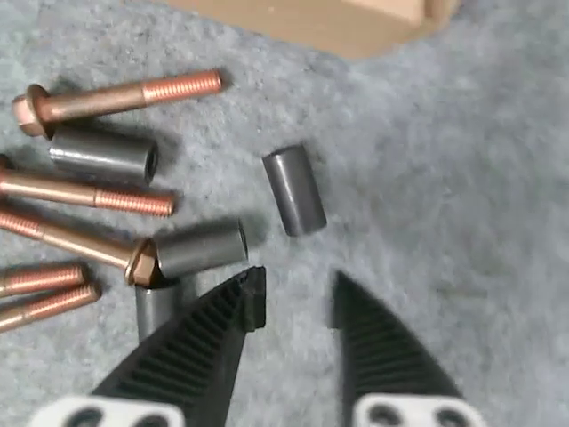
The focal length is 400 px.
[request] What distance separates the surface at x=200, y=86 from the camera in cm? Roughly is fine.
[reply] That's 15cm.
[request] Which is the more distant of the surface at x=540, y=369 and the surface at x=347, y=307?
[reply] The surface at x=540, y=369 lies farther out.
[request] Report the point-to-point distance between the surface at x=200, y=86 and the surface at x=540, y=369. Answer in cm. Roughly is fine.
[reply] Estimated: 21cm.
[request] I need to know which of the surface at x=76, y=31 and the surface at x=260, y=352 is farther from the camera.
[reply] It would be the surface at x=260, y=352.
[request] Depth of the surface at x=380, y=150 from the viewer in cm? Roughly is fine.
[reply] Roughly 17cm.
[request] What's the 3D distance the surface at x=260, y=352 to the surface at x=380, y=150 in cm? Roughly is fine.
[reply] 11cm
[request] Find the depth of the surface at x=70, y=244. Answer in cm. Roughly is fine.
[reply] 16cm.
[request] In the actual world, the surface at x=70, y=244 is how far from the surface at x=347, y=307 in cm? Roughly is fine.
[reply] About 12cm.
